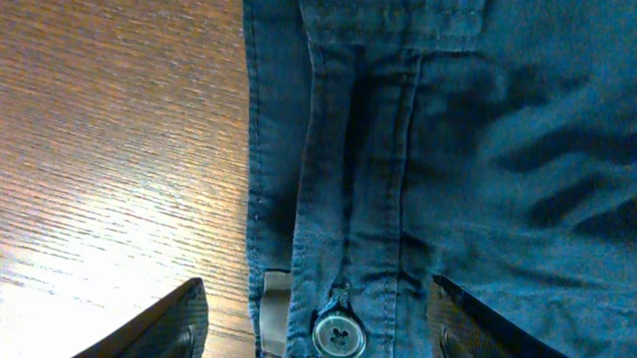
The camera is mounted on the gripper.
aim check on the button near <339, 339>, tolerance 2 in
Yes
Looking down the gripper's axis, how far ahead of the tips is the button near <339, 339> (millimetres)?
8 mm
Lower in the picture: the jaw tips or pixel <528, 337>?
Pixel <528, 337>
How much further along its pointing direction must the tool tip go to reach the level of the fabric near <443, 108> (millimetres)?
26 mm
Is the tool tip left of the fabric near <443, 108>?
Yes
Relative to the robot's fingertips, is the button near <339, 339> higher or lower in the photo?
Lower
